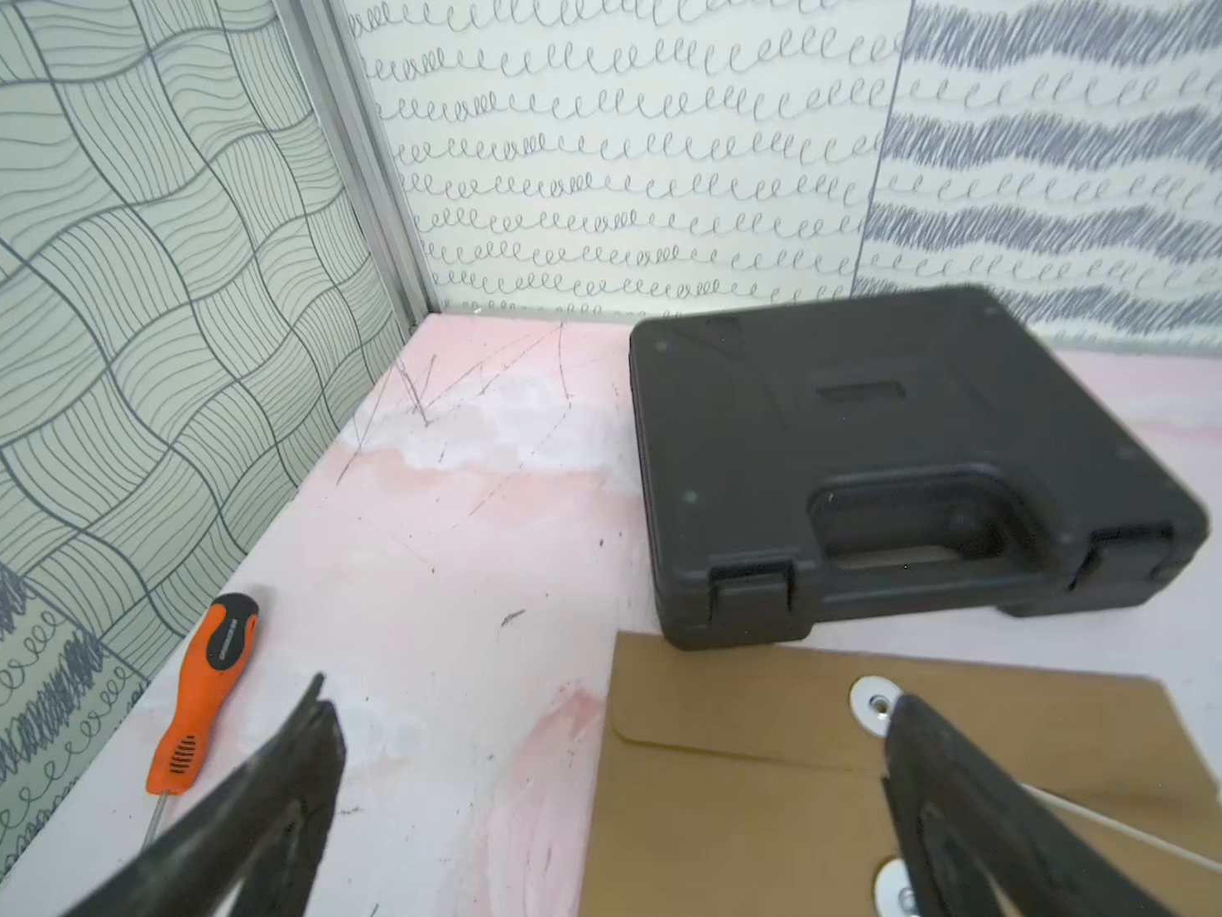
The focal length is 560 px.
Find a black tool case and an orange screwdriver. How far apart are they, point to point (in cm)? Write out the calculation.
Black tool case: at (882, 460), depth ~ 26.1 cm
Orange screwdriver: at (225, 635), depth ~ 28.3 cm
Gap in the image plane ~ 33.4 cm
Depth gap = 28.3 - 26.1 = 2.2 cm
Distance = sqrt(gap in the image plane**2 + depth gap**2) = sqrt(33.4**2 + 2.2**2) = 33.5 cm
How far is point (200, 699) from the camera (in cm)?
26.5
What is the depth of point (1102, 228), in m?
0.379
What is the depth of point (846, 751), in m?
0.233
